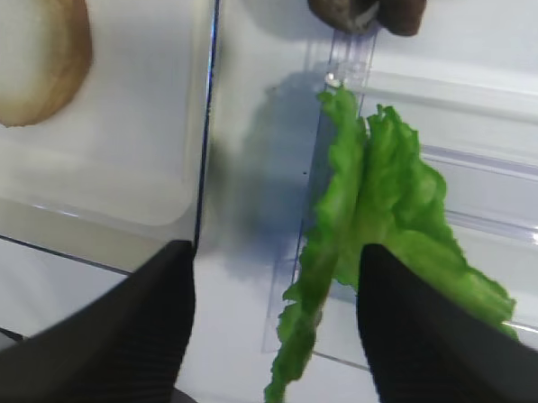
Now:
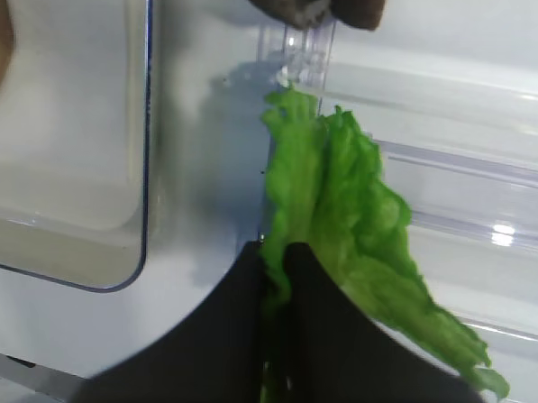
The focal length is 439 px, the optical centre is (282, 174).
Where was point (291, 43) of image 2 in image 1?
[336, 54]
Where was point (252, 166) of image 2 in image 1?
[298, 169]
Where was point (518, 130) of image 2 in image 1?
out of view
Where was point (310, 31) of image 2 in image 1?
[353, 43]
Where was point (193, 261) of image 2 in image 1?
[240, 260]
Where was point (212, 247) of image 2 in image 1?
[258, 246]
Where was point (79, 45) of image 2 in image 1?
[147, 60]
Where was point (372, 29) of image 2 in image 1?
[412, 36]
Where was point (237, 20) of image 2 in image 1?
[287, 35]
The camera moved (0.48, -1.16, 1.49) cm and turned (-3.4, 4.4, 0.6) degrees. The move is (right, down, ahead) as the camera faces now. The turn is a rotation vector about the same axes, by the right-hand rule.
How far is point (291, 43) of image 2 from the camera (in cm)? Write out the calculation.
Match in image 1: (336, 54)
Lens distortion: small
Corrected for the turn = (336, 54) rotated by (3.4, -4.4, -0.6) degrees = (301, 26)
Parallax in y = 26 - 43 = -17 px
Pixels from centre = 26 - 174 = -148 px
Depth = (focal length * move down - pixels from centre * move ahead) / parallax = (439 * (-1.16) - (-148) * 1.49) / (-17) = (-509.24 - (-220.52)) / (-17) = -288.72 / (-17) = 17.0 cm
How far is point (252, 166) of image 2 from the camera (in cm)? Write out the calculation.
Match in image 1: (298, 169)
Lens distortion: small
Corrected for the turn = (298, 169) rotated by (3.4, -4.4, -0.6) degrees = (264, 143)
Parallax in y = 143 - 166 = -23 px
Pixels from centre = 143 - 174 = -31 px
Depth = (focal length * move down - pixels from centre * move ahead) / parallax = (439 * (-1.16) - (-31) * 1.49) / (-23) = (-509.24 - (-46.19)) / (-23) = -463.05 / (-23) = 20.1 cm
